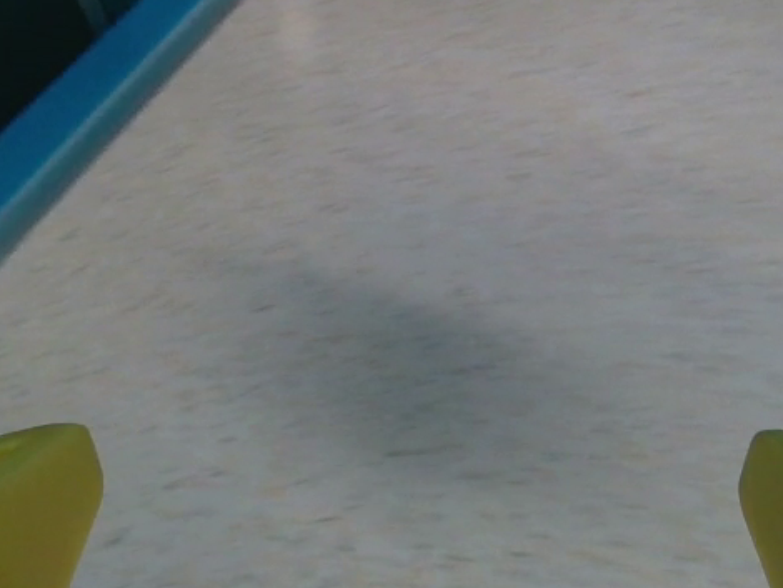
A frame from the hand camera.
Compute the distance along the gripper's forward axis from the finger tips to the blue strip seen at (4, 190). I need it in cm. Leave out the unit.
25
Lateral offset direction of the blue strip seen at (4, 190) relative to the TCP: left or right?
left
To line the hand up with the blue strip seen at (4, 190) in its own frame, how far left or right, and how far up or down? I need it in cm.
left by 22; down by 7
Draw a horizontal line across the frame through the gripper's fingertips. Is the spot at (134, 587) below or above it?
below
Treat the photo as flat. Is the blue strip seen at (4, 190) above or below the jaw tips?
above
